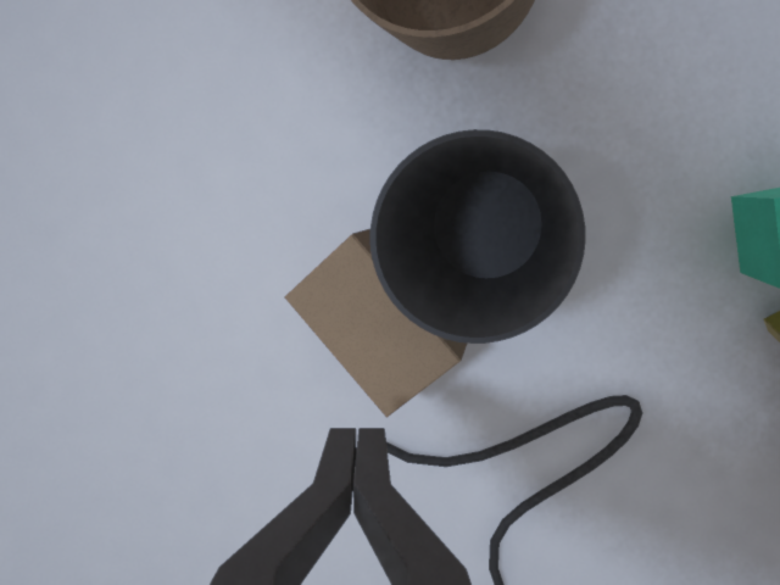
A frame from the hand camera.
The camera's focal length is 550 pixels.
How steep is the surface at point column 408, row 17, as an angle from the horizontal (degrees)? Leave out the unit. 0
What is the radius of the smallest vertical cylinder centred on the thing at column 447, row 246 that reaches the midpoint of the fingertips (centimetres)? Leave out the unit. 7.8
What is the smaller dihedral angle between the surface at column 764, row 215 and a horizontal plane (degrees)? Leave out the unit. 90
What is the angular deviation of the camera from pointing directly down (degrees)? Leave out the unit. 17
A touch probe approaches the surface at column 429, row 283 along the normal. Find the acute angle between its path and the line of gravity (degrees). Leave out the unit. 82
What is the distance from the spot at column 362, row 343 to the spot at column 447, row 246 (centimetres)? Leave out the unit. 5.6
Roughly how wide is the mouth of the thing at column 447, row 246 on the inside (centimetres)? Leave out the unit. 6.2
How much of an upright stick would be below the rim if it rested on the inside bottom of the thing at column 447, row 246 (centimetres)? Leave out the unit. 6.6
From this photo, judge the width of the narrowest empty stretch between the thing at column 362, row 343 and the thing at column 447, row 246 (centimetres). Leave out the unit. 0.7
